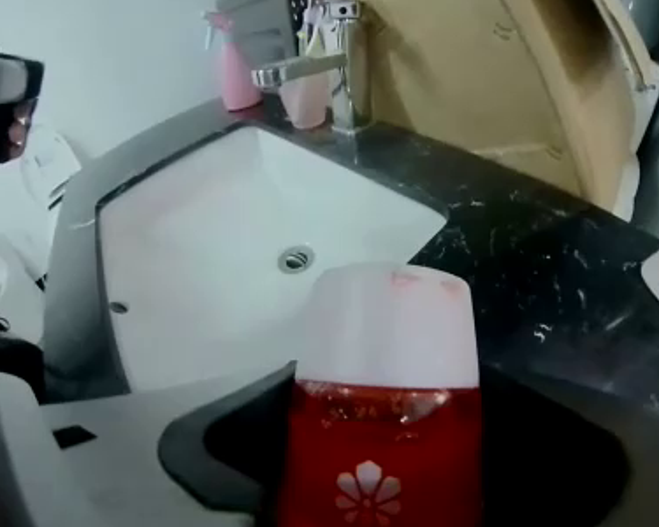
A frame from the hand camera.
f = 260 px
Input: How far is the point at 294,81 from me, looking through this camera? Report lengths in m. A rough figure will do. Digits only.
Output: 0.36
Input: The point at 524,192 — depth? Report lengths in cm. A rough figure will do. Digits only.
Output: 22
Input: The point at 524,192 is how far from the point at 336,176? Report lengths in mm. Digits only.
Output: 227
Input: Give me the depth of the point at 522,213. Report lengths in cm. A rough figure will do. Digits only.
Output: 20
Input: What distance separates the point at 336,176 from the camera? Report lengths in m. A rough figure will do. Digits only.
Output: 0.33
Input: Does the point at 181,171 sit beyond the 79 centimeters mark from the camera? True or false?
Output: False
